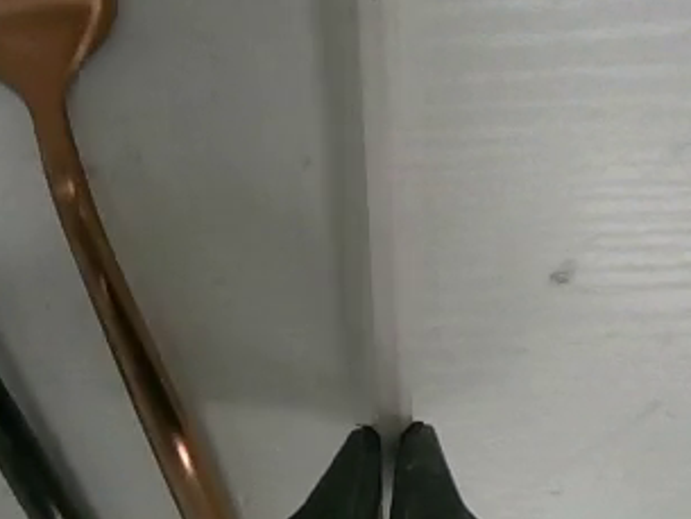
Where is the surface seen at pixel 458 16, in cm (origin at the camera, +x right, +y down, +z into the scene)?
(1.6, -3.3, 12.6)

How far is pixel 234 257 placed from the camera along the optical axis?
14.3 centimetres

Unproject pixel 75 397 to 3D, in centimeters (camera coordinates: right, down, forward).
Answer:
(-4.5, 2.4, 15.5)

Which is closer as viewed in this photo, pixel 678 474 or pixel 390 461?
pixel 390 461

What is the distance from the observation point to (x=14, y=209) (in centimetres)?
14.0

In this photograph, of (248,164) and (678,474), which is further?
(678,474)

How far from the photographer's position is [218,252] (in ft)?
0.468

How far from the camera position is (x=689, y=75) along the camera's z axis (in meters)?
0.129

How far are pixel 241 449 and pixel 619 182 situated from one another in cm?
8.0

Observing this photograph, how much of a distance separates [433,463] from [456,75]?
0.055 m

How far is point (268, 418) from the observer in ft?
0.515

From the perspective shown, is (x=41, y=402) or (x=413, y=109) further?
(x=41, y=402)

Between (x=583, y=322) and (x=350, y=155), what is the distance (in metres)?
0.049

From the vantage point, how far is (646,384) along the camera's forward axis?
153mm

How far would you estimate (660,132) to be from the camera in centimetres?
13.3

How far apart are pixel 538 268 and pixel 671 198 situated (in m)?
0.024

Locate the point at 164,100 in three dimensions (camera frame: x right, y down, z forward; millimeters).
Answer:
(-25, -22, 132)

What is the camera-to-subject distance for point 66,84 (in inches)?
5.07

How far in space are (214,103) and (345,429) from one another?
0.061 m

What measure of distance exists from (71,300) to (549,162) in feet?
0.256

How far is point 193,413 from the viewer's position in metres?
0.156
